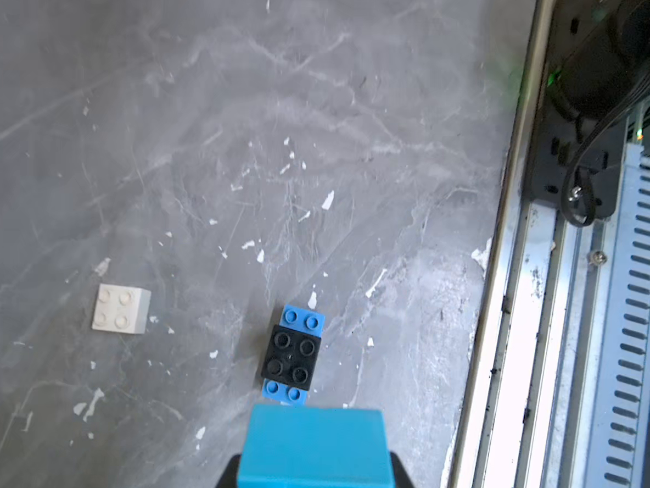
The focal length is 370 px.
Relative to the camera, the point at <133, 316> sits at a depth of 0.260 metres.
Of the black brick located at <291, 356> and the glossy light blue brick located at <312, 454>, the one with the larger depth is the black brick.
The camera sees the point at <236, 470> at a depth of 0.083 metres.
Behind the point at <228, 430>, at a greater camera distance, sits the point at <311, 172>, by 0.051 metres.
